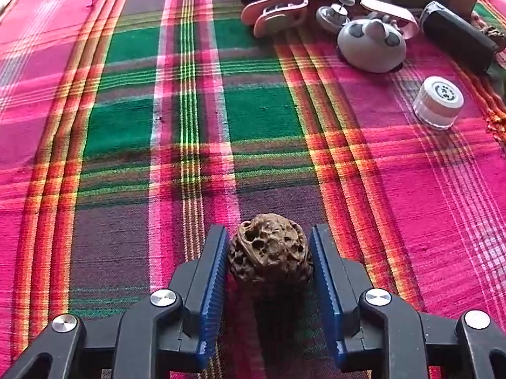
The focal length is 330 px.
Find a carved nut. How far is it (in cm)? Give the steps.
Location: (269, 254)
Endpoints: (260, 214), (276, 290)
Span in pixels = √((276 - 260)² + (290 - 214)²) = 78 px
True span ≈ 2.6 cm
Distance = focal length · true span / span in pixels = 330 · 2.6 / 78 = 11.0 cm
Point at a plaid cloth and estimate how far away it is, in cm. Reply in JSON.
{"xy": [120, 115], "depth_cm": 16.6}
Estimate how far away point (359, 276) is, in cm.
8.7
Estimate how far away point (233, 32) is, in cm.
21.8
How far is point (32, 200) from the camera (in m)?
0.131
